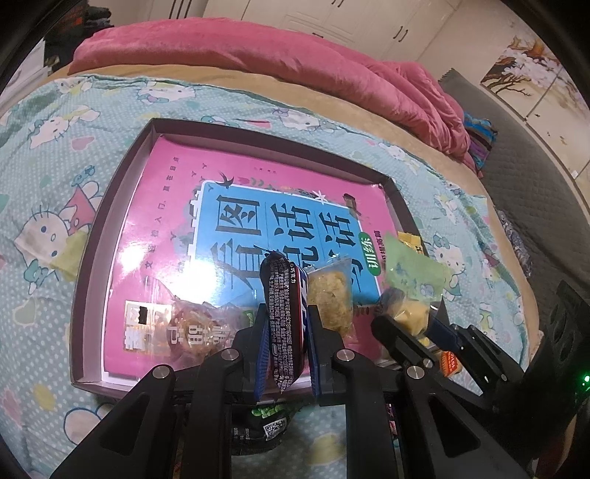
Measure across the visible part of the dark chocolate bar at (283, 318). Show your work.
Physical span ~ 1.7 cm
Edge pixels: (268, 321), (305, 316)
Span in pixels = sqrt((305 - 268)**2 + (321 - 316)**2) = 37 px
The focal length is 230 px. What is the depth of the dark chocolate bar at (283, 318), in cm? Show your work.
Depth = focal length * physical span / span in pixels = 230 * 1.7 / 37 = 10.6 cm
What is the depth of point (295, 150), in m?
0.234
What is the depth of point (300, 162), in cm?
24.6
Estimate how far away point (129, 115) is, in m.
0.190
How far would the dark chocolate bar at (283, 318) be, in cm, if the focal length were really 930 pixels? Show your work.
Depth = focal length * physical span / span in pixels = 930 * 1.7 / 37 = 42.7 cm
